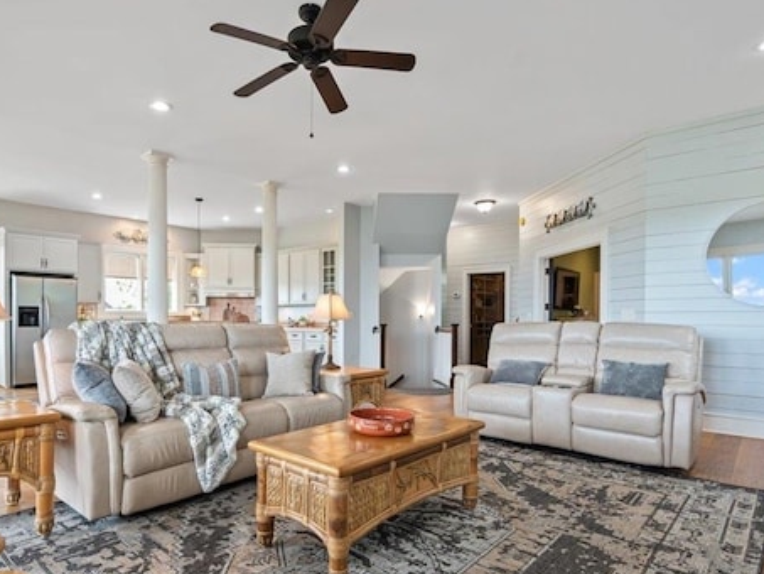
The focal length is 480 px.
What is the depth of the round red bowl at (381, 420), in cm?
248.6
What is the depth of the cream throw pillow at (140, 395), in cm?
283.5
